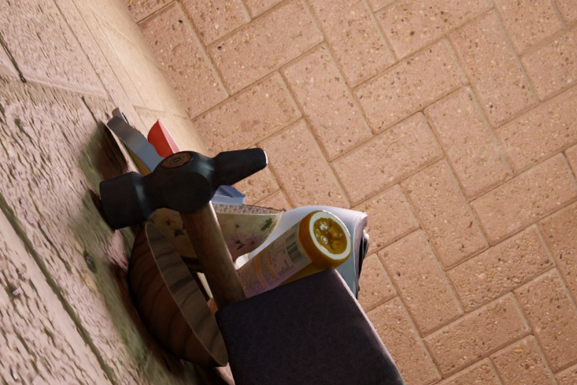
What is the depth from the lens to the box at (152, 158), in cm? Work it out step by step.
Opposite edges: (111, 113), (242, 203)
Actual size across the view ≈ 15.9 cm
Apparent size = √((242 − 111)² + (203 − 113)²) = 159 px
Focal length ≈ 720 px
Depth = focal length × actual size ÷ apparent size = 720 × 15.9 ÷ 159 = 72.0 cm
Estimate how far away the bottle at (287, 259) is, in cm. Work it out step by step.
Opposite edges: (245, 294), (345, 224)
Actual size across the view ≈ 11.8 cm
Apparent size = √((345 − 245)² + (294 − 224)²) = 122 px
Depth = focal length × actual size ÷ apparent size = 720 × 11.8 ÷ 122 = 69.6 cm
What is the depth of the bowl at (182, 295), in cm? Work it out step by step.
Opposite edges: (140, 227), (224, 366)
Actual size across the view ≈ 11.9 cm
Apparent size = √((224 − 140)² + (366 − 227)²) = 162 px
Depth = focal length × actual size ÷ apparent size = 720 × 11.9 ÷ 162 = 52.9 cm
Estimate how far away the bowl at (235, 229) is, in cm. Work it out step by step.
Opposite edges: (155, 226), (283, 211)
Actual size across the view ≈ 12.1 cm
Apparent size = √((283 − 155)² + (226 − 211)²) = 129 px
Depth = focal length × actual size ÷ apparent size = 720 × 12.1 ÷ 129 = 67.5 cm
